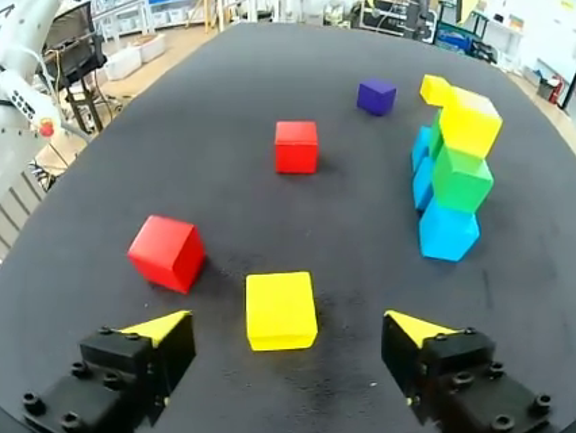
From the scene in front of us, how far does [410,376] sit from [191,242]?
124 millimetres

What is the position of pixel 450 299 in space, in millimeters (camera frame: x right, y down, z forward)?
(101, 52, 152)

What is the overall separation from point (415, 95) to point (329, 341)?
33.0cm

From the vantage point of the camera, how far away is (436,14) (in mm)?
2640

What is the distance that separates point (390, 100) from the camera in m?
0.278

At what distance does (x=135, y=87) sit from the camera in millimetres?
2082

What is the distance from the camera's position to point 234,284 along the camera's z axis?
16.0 centimetres

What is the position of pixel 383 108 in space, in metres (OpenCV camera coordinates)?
(0.100, -0.114, 0.277)

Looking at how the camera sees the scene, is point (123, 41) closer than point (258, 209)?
No

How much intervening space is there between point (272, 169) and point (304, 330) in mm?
140

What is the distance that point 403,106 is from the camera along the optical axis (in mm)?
304

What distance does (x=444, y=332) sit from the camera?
0.075 metres

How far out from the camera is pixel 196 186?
0.694 feet

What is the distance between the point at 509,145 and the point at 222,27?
220.8 cm

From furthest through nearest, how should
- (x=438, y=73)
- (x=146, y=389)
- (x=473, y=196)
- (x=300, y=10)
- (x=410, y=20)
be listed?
(x=300, y=10) > (x=410, y=20) > (x=438, y=73) > (x=473, y=196) > (x=146, y=389)

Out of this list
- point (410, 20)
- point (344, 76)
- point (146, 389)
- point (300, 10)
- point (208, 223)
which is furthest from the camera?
point (300, 10)

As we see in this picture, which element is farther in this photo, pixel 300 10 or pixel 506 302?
pixel 300 10

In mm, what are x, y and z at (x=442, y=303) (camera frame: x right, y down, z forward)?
(94, 54, 150)

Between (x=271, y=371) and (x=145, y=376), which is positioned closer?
(x=145, y=376)

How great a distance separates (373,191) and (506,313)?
0.135m

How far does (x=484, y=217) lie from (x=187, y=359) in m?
0.230

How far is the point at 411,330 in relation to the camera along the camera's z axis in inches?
3.21

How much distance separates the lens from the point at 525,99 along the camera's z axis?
0.391 metres
